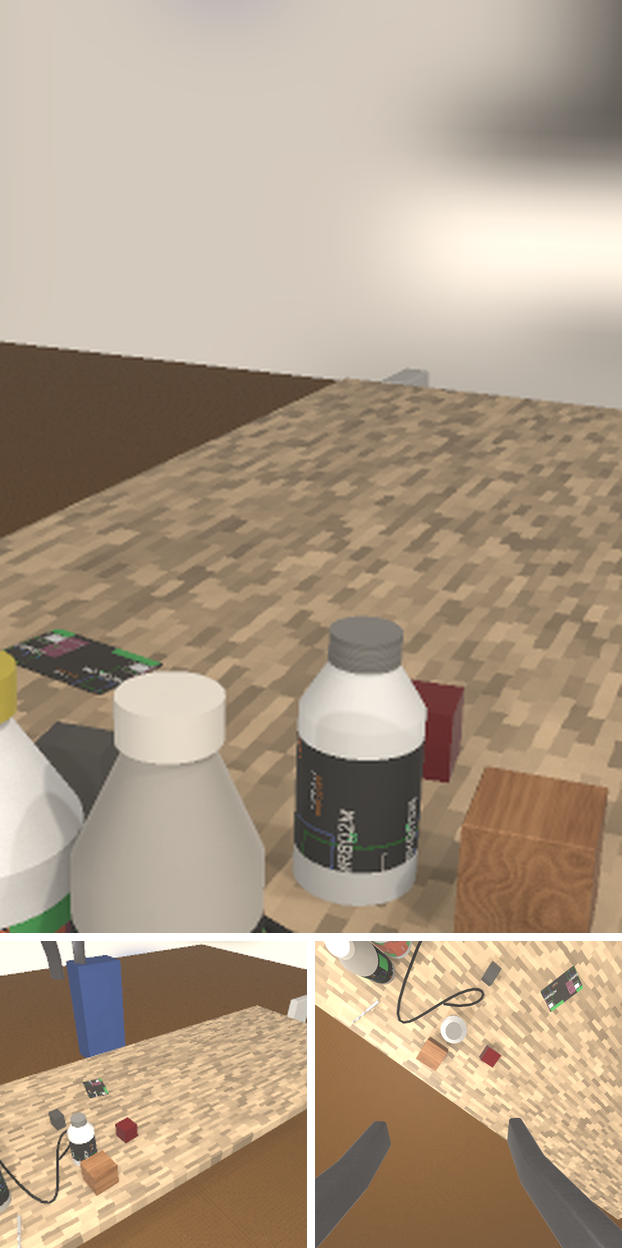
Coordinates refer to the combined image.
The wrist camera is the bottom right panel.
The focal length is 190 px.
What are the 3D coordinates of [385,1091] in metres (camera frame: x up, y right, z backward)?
(0.017, -0.555, -1.276)

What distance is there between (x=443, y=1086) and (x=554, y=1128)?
0.364 m

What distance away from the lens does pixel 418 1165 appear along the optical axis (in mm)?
1544

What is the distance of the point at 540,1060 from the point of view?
48.9 cm

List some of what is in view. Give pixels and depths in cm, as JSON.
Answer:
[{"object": "block", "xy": [489, 1056], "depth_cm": 44.0}, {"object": "card", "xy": [562, 989], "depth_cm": 42.4}, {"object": "bottle", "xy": [453, 1029], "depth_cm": 34.2}, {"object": "cube", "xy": [432, 1053], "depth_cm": 41.5}]

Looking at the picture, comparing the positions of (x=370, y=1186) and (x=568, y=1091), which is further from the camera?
(x=370, y=1186)

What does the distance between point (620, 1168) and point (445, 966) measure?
2.780ft

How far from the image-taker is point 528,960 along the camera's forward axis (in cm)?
39.9

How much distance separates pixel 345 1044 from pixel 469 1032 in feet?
3.354

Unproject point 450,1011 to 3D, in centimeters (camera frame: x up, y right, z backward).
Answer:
(18.9, -4.0, -43.0)

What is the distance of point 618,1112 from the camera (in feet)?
1.867

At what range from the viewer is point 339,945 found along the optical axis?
0.247m

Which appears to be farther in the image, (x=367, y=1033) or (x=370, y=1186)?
(x=370, y=1186)

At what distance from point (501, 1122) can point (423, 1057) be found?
29.4 cm

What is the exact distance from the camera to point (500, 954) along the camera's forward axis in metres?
0.393

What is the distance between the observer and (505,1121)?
21.92 inches

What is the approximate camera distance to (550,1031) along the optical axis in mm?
461
